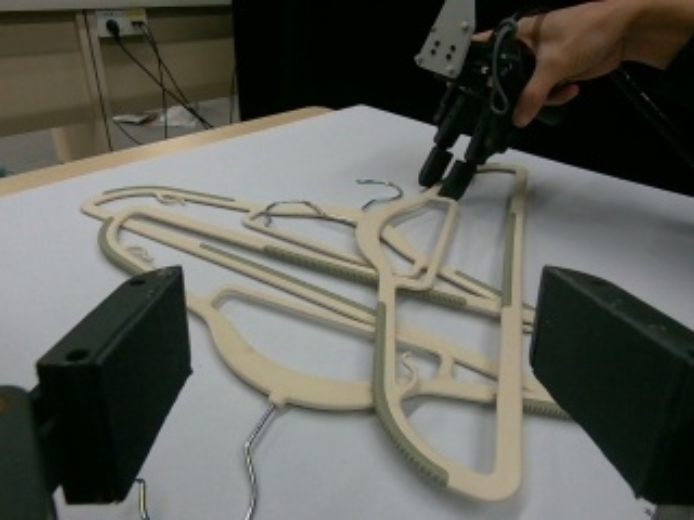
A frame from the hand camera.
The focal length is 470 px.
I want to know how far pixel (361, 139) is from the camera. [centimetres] 60.0 centimetres
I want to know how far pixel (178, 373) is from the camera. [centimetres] 9.2 centimetres
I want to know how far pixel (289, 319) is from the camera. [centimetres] 29.6 centimetres
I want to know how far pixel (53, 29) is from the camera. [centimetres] 140.3 centimetres
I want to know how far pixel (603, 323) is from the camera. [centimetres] 8.2 centimetres
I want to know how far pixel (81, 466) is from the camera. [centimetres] 6.6 centimetres
